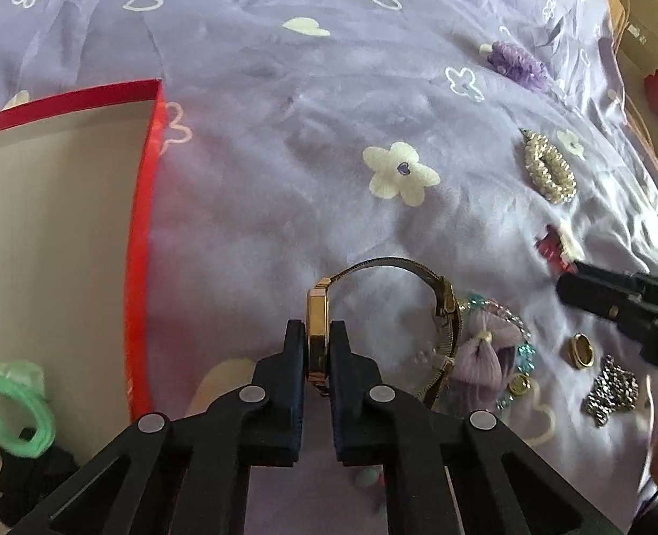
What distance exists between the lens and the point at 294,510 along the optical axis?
3.90 inches

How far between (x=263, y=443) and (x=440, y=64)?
300 mm

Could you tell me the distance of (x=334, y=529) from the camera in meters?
0.098

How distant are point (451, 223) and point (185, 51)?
206 millimetres

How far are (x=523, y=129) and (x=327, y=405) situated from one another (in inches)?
10.81

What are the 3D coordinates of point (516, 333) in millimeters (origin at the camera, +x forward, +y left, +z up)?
(141, -92, -34)

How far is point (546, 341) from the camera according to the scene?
157 mm

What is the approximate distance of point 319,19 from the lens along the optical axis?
0.716 ft

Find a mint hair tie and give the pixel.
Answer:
(9, 402)

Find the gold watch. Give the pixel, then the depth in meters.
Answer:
(317, 324), 0.110 meters

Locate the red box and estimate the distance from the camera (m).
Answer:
[145, 227], 0.125 m

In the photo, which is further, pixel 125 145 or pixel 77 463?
pixel 125 145

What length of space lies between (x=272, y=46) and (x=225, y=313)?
18.4cm

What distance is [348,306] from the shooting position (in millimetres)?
142

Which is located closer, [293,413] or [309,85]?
[293,413]

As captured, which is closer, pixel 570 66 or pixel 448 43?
pixel 448 43

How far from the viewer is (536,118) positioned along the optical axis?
0.846 feet

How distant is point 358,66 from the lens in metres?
0.203

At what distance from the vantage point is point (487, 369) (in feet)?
0.399

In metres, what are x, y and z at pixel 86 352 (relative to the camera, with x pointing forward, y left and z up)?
(0.107, 0.100, -0.038)
